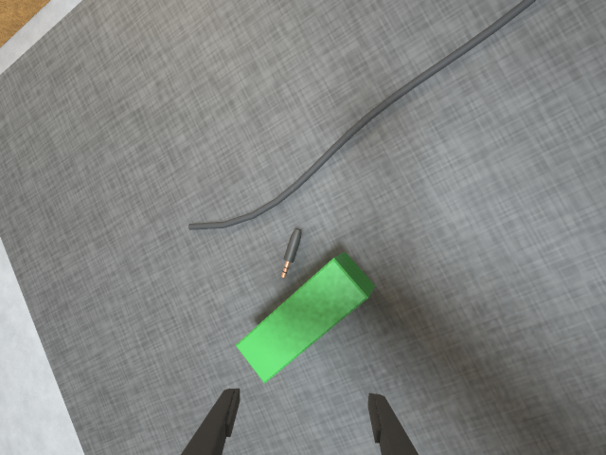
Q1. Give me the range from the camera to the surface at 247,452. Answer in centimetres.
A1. 29.9 centimetres

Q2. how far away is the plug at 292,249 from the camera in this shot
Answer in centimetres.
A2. 27.2 centimetres

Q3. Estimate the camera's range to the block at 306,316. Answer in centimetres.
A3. 23.6 centimetres

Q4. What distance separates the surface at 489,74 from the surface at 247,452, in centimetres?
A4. 33.5 centimetres

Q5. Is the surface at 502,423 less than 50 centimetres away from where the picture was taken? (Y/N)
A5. Y

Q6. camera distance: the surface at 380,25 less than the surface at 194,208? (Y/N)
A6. Y

